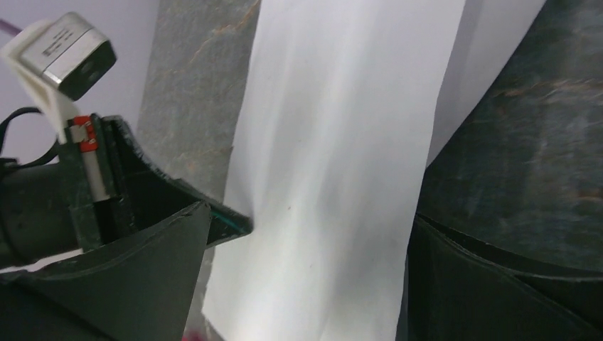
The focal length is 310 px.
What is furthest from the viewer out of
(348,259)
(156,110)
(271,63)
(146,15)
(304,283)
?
(146,15)

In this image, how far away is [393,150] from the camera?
0.500 ft

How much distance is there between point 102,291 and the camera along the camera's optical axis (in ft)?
0.228

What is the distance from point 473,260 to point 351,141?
103mm

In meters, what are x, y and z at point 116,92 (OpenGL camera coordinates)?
(-0.327, 0.141, -0.543)

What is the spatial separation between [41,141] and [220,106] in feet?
1.331

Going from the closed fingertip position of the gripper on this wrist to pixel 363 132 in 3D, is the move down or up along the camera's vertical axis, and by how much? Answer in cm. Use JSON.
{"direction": "up", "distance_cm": 3.8}

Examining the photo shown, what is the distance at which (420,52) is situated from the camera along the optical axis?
0.148 metres

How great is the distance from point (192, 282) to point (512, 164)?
5.31 inches

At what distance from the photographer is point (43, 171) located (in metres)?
0.175

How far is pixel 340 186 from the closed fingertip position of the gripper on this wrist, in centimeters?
3.6

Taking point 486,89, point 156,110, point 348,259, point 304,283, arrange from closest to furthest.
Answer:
1. point 486,89
2. point 348,259
3. point 304,283
4. point 156,110

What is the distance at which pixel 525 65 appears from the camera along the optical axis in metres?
0.117

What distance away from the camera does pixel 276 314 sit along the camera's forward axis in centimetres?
20.9

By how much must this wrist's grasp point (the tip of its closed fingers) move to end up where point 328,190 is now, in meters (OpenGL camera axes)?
(0.018, 0.006, -0.032)

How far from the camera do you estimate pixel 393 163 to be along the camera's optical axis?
15.1cm

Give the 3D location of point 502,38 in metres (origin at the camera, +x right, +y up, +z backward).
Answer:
(0.082, 0.054, -0.123)

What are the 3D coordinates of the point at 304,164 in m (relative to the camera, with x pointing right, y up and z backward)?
(0.003, 0.005, -0.200)

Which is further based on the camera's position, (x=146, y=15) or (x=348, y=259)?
(x=146, y=15)

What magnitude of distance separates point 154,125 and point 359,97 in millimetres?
379

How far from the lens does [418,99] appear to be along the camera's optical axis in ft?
0.479

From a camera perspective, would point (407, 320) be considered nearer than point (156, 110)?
Yes

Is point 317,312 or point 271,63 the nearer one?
point 317,312

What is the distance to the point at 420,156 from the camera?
5.58 inches

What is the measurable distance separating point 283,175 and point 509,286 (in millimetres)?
167

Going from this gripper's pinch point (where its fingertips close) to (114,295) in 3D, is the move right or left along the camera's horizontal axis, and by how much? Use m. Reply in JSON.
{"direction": "left", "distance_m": 0.044}

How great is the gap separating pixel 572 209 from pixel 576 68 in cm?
4.9
